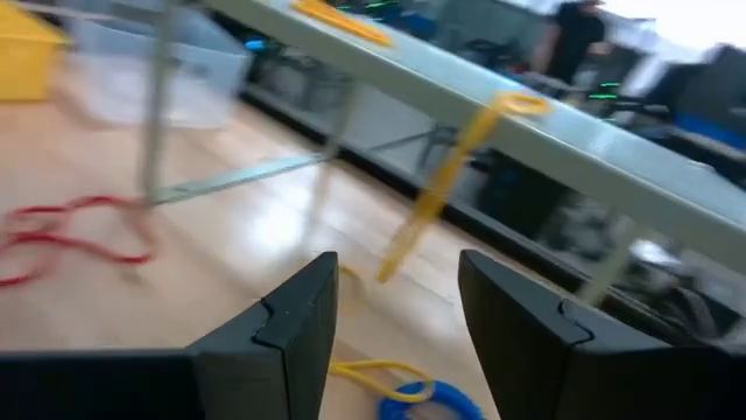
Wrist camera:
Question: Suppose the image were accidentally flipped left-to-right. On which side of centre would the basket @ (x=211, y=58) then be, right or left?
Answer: Right.

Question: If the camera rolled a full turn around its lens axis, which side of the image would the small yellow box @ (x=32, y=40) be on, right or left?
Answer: Left.

